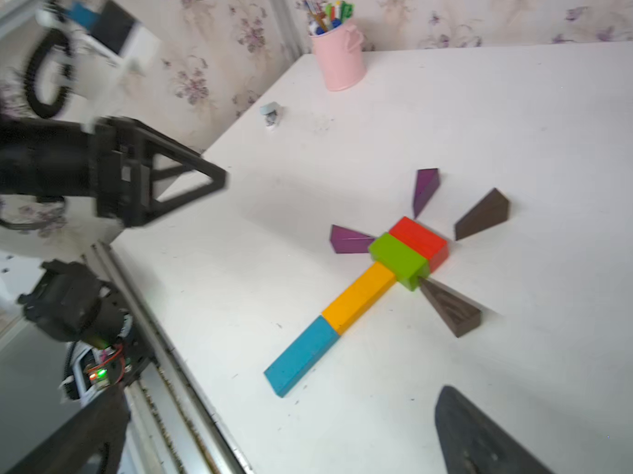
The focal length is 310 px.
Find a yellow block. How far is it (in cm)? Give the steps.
Position in the image: (373, 283)
Edge pixels: (330, 325), (388, 268)
Size in the image = sqrt((388 - 330)^2 + (325 - 268)^2) = 81 px
Actual size ≈ 9.1 cm
Depth = focal length * actual size / size in the image = 310 * 9.1 / 81 = 34.8 cm
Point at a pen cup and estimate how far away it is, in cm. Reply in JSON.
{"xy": [337, 51], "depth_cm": 62.4}
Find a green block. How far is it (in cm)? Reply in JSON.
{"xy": [389, 250], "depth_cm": 36.1}
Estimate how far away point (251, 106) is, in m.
0.89
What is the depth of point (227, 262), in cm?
50.2
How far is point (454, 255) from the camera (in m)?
0.35
